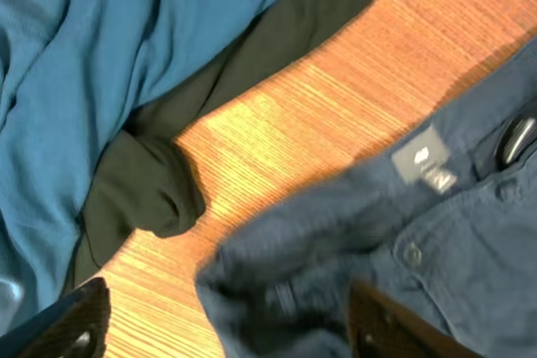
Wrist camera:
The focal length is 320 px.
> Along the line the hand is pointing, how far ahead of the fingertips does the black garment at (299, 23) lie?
0.160 m
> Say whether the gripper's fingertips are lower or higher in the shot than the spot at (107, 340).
higher
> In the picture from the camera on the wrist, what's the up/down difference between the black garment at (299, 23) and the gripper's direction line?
0.072 m up
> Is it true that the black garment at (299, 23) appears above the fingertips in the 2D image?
yes
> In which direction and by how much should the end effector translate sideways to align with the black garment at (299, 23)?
0.045 m to the right
